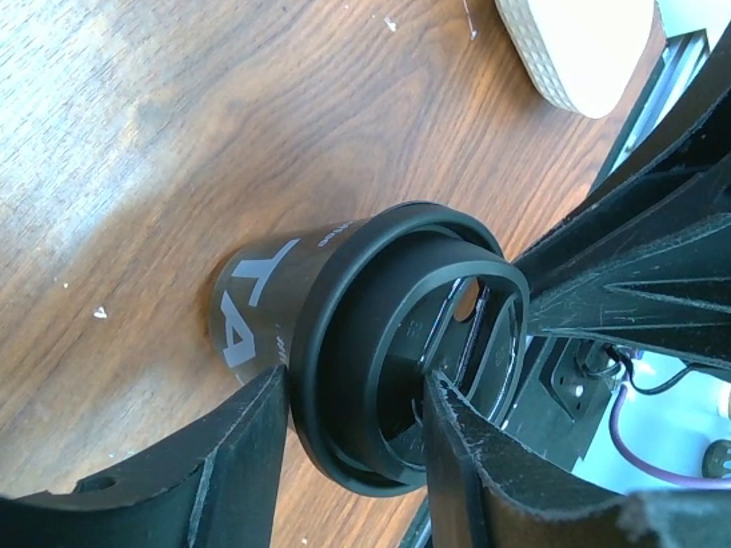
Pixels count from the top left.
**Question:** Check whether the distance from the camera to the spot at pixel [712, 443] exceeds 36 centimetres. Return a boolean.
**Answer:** true

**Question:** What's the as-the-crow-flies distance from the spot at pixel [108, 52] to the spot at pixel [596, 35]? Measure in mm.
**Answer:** about 280 millimetres

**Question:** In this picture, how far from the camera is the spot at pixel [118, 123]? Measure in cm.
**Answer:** about 18.4 centimetres

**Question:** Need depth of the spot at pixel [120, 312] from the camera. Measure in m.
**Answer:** about 0.190 metres

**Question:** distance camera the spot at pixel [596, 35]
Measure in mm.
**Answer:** about 321 millimetres

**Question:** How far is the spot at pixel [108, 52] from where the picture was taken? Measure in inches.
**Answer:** about 7.1 inches

